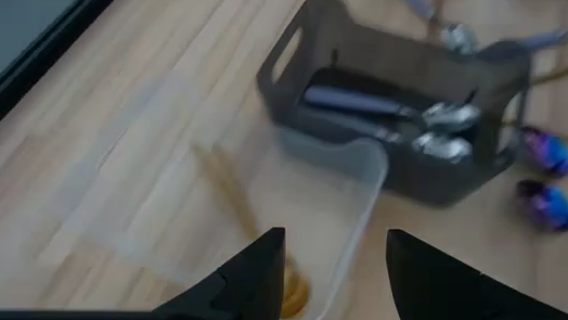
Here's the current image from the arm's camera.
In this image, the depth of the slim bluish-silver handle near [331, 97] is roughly thirty-five centimetres.
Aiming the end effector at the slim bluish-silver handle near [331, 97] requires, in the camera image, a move up.
